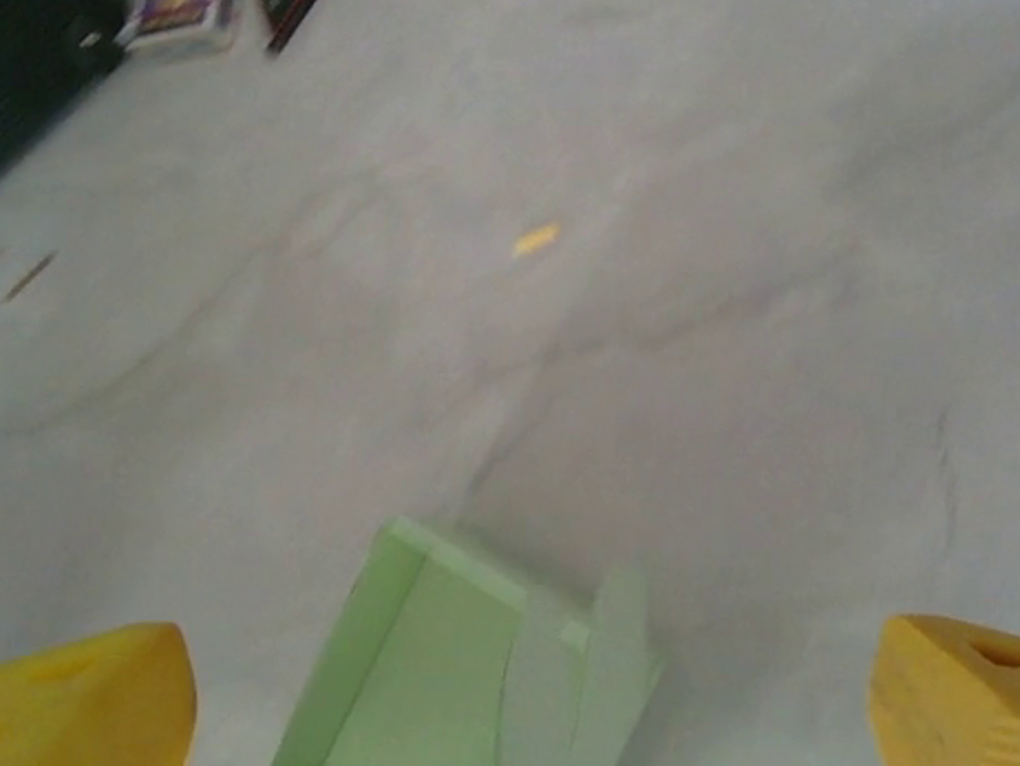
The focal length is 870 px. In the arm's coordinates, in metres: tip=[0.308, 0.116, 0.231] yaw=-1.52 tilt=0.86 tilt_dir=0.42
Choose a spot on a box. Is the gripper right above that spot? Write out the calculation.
Box: pixel (447, 714)
Where the gripper would land: (788, 642)
Offset right in the image: about -0.126 m
Offset up in the image: about -0.025 m
Image right, in the arm's axes = (cos(yaw), sin(yaw)) = (cos(-1.52), sin(-1.52)) = (0.051, -0.999)
Image up, in the arm's axes = (-sin(yaw), cos(yaw)) = (0.999, 0.051)
Move = offset right * image right + offset up * image up = -0.126 * (0.051, -0.999) + (-0.025) * (0.999, 0.051) = (-0.031, 0.125) m
Goal = tip + move = (0.308, 0.116) + (-0.031, 0.125) = (0.277, 0.241) m
Length of the move = sqrt((-0.031)^2 + 0.125^2) = 0.129 m
Lined up (within 0.02 m)? 0.129 >= 0.02, so no
